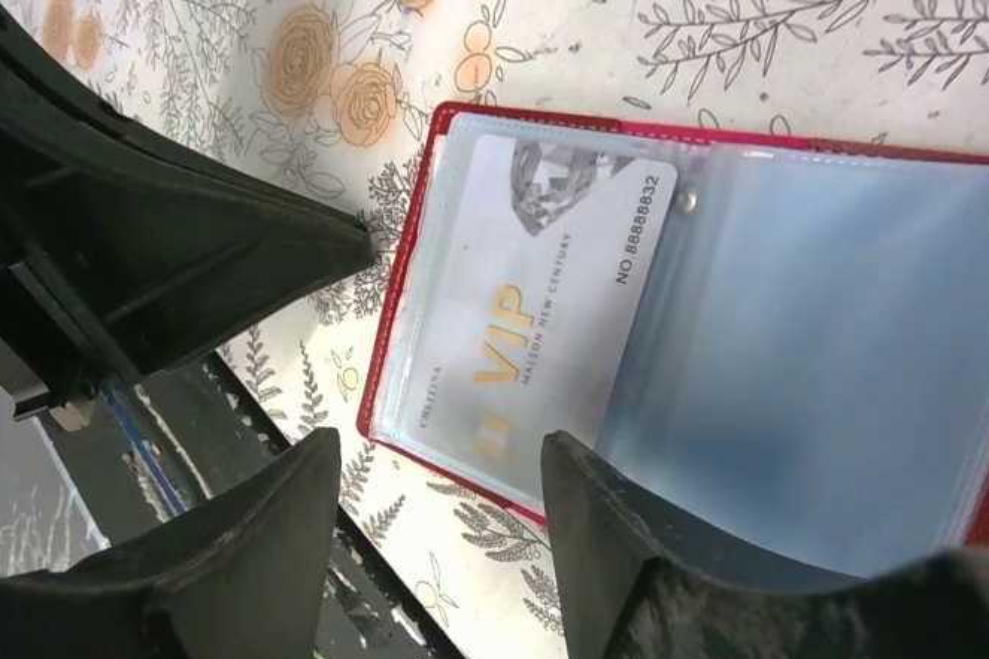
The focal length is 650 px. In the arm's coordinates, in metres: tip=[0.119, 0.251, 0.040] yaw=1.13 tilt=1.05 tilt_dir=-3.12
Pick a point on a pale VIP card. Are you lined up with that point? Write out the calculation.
Pale VIP card: pixel (531, 304)
Where the gripper would land if it went straight down: (501, 435)
Gap right in the image ≈ 0.011 m
Gap up in the image ≈ 0.034 m
Image right, in the arm's axes = (cos(yaw), sin(yaw)) = (cos(1.13), sin(1.13)) = (0.427, 0.904)
Image up, in the arm's axes = (-sin(yaw), cos(yaw)) = (-0.904, 0.427)
Move = gap right · image right + gap up · image up = 0.011 · (0.427, 0.904) + 0.034 · (-0.904, 0.427) = (-0.026, 0.024) m
Goal = tip + move = (0.119, 0.251) + (-0.026, 0.024) = (0.093, 0.275) m
Distance to move = √((-0.026)² + 0.024²) = 0.035 m
Lined up (within 0.02 m)? 0.035 ≥ 0.02, so no
